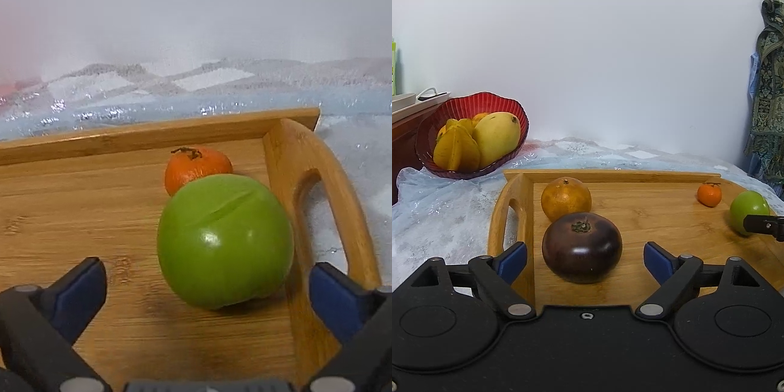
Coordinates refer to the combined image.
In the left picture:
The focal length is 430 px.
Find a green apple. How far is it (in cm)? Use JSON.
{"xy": [224, 241], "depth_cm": 15.4}
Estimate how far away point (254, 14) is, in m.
0.531
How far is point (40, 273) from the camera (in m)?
0.218
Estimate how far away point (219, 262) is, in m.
0.153
